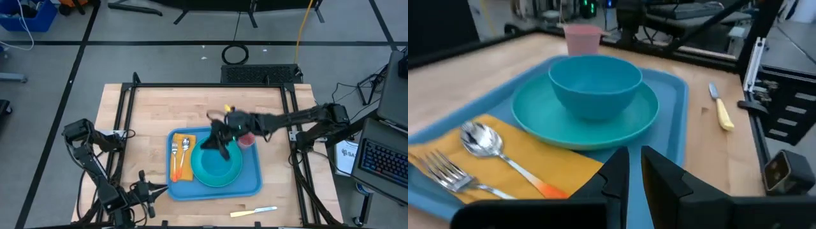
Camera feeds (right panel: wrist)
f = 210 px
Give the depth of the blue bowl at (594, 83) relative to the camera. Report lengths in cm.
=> 40.1 cm.
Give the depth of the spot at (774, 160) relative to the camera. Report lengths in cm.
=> 27.8 cm.
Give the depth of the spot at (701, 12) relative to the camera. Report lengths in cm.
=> 101.5 cm.
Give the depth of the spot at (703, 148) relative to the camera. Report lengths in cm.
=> 34.2 cm.
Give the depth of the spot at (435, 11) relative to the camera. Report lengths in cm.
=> 204.3 cm.
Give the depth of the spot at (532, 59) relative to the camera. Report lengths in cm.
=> 59.3 cm.
